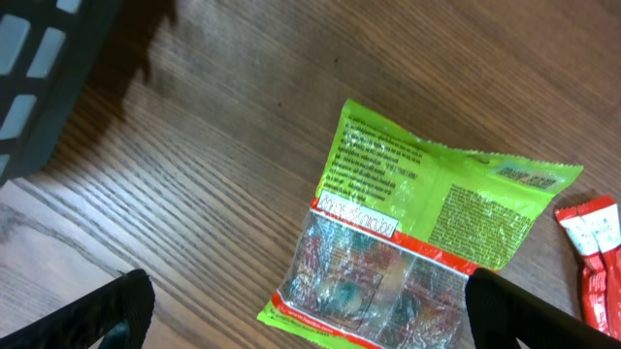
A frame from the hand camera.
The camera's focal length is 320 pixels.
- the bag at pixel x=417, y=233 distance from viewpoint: 19.0 centimetres
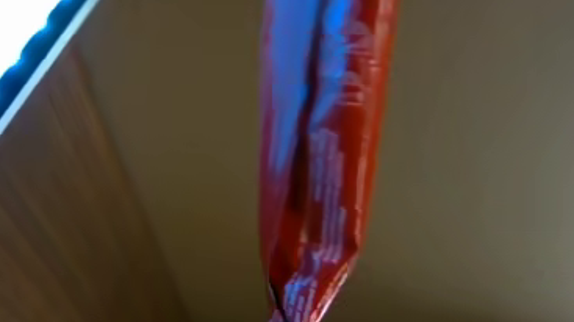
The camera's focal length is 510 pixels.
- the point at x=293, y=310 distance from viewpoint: 8.8 centimetres
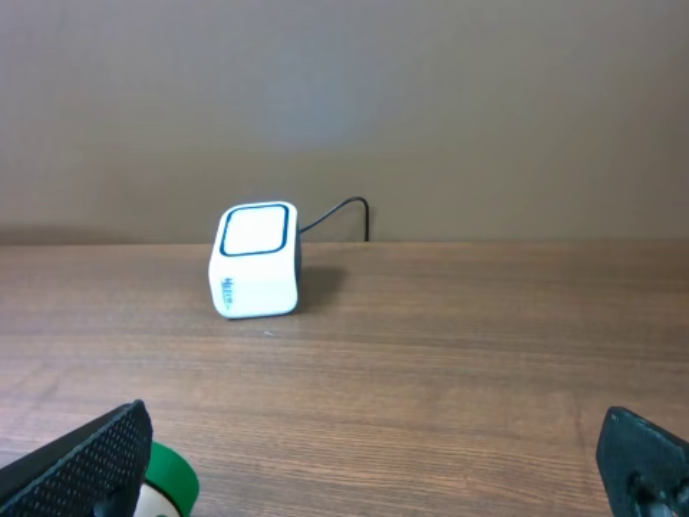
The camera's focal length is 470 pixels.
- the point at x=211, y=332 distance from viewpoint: 48.6 centimetres
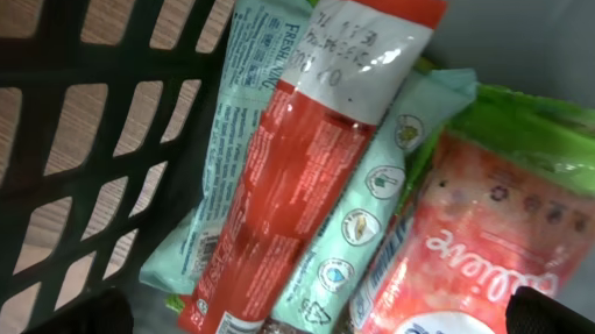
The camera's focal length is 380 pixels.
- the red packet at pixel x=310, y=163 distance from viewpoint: 12.4 centimetres
